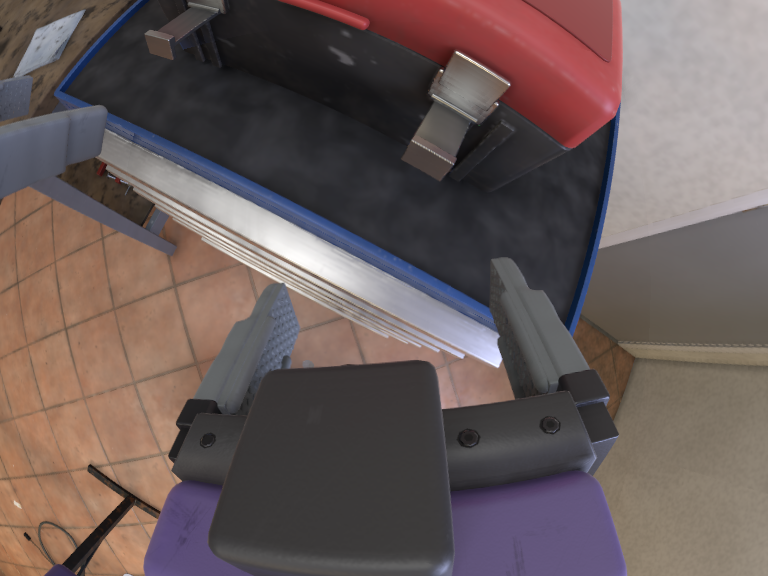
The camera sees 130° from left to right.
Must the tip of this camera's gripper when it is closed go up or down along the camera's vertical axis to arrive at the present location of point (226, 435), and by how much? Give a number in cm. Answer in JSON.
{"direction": "down", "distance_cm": 3.2}

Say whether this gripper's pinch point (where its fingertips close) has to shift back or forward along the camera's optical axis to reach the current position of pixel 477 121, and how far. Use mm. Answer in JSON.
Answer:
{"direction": "forward", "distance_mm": 56}

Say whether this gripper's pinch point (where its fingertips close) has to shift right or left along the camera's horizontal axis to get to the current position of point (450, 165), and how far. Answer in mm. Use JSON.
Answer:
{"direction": "right", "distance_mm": 38}

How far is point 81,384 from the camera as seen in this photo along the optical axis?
3.233ft

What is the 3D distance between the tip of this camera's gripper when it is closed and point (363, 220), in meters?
0.151

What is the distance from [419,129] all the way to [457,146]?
0.089 feet

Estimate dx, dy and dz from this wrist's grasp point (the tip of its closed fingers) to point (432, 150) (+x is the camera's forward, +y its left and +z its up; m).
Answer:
(0.032, -0.027, 0.086)

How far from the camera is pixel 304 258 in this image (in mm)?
313

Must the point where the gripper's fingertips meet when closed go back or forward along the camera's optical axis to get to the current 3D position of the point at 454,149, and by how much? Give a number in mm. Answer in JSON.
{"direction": "forward", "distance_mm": 45}

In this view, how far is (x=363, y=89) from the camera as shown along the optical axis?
0.246 m

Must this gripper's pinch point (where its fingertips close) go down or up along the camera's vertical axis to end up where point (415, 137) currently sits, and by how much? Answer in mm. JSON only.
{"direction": "up", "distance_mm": 94}

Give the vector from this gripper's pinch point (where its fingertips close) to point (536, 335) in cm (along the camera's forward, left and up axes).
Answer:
(-5.9, -4.6, -1.1)

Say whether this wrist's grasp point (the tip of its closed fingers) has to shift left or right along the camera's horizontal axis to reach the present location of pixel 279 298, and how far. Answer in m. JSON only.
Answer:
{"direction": "left", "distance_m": 0.049}

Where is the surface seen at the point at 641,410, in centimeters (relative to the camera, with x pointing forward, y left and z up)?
(131.7, -132.7, -63.1)

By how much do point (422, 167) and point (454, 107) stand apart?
0.180 feet

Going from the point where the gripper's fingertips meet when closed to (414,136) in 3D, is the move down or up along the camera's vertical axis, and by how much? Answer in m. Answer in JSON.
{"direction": "up", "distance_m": 0.094}

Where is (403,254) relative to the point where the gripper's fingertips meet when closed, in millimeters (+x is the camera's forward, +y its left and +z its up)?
(141, -15, 33)

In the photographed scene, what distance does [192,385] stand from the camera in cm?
109.9

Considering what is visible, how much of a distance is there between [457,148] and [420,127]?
0.028 m

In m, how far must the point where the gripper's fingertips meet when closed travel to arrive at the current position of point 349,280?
0.165
